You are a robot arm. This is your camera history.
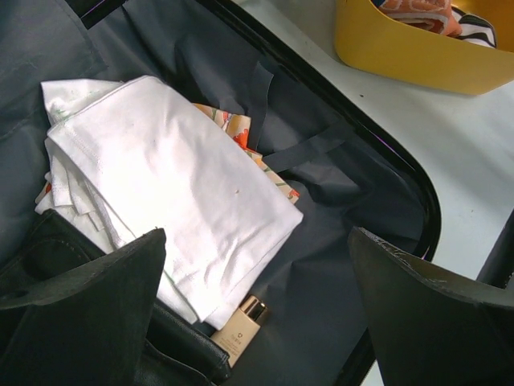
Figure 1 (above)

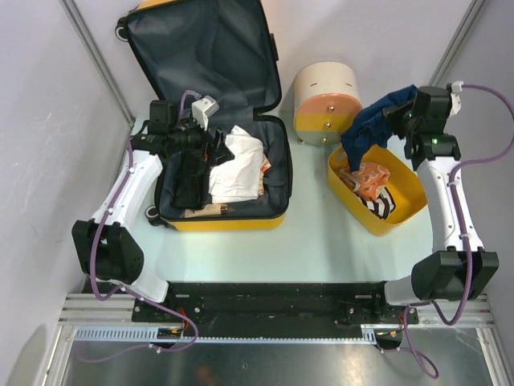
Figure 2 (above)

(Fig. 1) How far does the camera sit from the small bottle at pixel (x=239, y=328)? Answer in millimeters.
336 millimetres.

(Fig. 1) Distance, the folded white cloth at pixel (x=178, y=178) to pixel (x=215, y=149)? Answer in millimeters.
51 millimetres.

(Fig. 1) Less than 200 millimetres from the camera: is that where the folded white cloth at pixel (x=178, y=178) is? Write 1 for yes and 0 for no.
0

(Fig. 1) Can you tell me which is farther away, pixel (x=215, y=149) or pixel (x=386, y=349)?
Pixel (x=215, y=149).

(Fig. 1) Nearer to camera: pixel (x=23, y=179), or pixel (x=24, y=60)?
Pixel (x=24, y=60).

